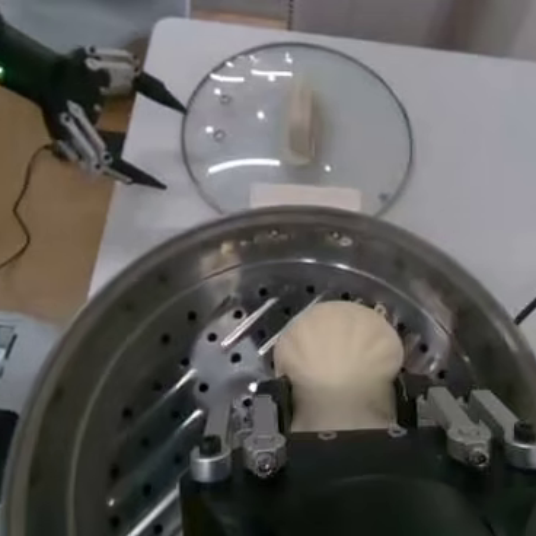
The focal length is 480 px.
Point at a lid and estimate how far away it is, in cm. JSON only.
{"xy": [297, 139], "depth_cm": 52.0}
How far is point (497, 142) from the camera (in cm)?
59.3
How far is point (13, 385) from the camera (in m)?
0.924
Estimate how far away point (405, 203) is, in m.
0.545
